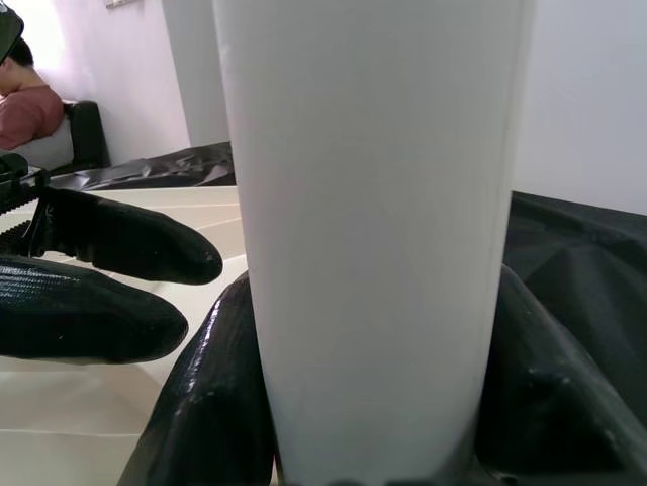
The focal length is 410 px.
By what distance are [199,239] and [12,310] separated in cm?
9.0

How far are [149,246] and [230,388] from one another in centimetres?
14.6

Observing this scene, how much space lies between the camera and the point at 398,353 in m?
0.054

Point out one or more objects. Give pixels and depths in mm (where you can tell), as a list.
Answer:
- leg [373,232]: 52 mm
- person [25,101]

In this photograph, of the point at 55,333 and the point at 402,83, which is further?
the point at 55,333

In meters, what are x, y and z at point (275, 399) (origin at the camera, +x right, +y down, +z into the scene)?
(-0.007, 0.024, 0.062)

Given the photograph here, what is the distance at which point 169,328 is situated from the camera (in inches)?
4.53

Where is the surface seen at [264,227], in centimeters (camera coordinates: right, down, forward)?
(-0.8, -0.1, 5.7)

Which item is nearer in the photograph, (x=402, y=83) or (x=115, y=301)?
(x=402, y=83)

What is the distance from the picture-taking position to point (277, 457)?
0.218ft

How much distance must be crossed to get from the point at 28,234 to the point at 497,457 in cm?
19.7

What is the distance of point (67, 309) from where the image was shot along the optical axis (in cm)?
10.3

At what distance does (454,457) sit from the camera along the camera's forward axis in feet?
0.204

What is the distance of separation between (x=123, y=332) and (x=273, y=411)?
0.207ft

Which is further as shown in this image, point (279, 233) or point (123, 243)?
point (123, 243)

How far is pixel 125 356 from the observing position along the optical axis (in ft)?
0.358

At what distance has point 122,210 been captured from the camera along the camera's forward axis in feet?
0.604

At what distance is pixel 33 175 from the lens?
175 millimetres
